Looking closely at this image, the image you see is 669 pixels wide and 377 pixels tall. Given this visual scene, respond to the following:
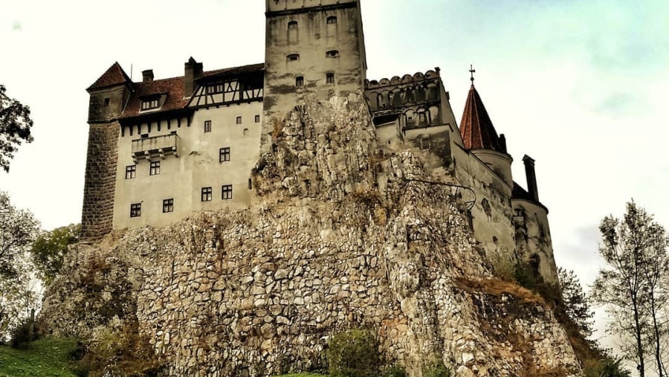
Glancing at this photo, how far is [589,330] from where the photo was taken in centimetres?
5891

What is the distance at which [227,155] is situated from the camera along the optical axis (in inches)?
2267

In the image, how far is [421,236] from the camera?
5053 centimetres

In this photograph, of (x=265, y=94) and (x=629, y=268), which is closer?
(x=629, y=268)

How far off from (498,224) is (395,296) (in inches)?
497

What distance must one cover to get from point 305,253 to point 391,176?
302 inches

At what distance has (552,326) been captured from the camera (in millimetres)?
48281

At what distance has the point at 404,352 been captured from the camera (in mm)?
47156

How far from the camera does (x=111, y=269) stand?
5559 cm

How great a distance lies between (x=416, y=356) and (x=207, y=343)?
42.8 feet

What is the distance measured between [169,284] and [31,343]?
908 cm

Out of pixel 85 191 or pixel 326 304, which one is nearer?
pixel 326 304

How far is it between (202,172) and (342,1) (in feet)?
52.7

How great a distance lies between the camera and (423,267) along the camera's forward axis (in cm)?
4916

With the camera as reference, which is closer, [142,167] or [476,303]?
[476,303]

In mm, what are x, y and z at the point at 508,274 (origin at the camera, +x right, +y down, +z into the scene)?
(11357, 5642, 53656)

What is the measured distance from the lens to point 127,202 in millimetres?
58219

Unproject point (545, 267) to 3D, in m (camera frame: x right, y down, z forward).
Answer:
(15.60, 5.83, 60.69)

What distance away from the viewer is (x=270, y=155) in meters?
55.9

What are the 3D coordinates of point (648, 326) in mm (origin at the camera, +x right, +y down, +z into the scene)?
(17761, 7777, 46375)

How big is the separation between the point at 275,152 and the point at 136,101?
527 inches
